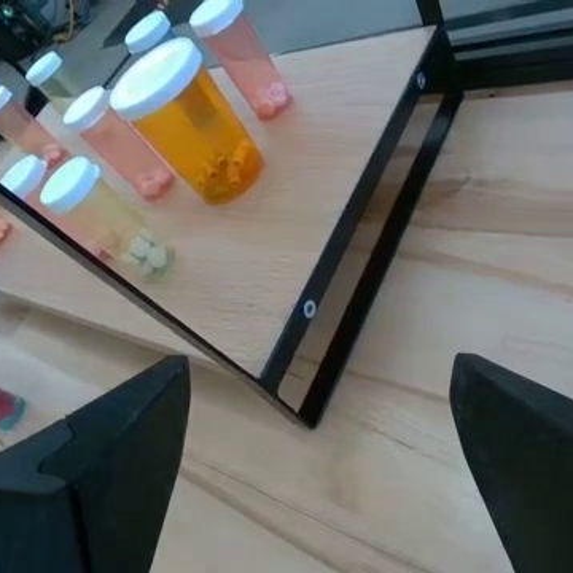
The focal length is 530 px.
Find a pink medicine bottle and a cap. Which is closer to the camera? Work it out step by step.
Pink medicine bottle: pixel (222, 24), depth ≈ 21.7 cm
Cap: pixel (161, 74), depth ≈ 19.6 cm
Compare the depths: 19.6 < 21.7
Closer: cap
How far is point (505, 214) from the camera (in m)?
0.23
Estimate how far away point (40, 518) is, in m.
0.05
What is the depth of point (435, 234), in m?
0.24
